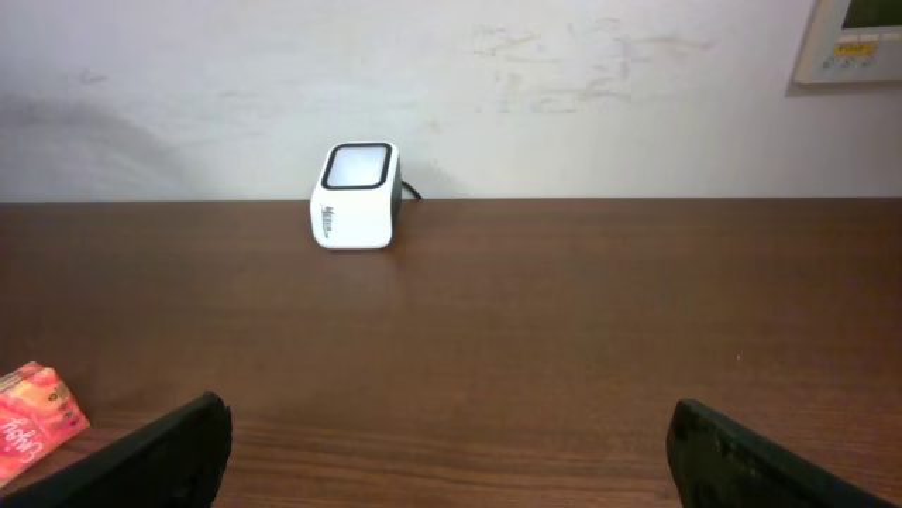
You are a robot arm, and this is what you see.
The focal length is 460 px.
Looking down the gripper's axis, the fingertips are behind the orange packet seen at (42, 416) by 14.2 cm.
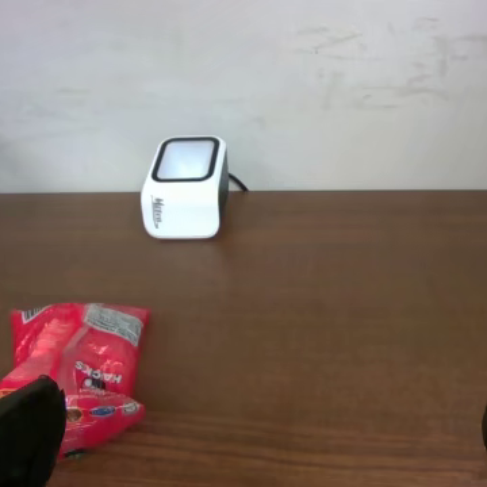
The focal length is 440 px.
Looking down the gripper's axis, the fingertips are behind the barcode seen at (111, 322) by 20.6 cm.
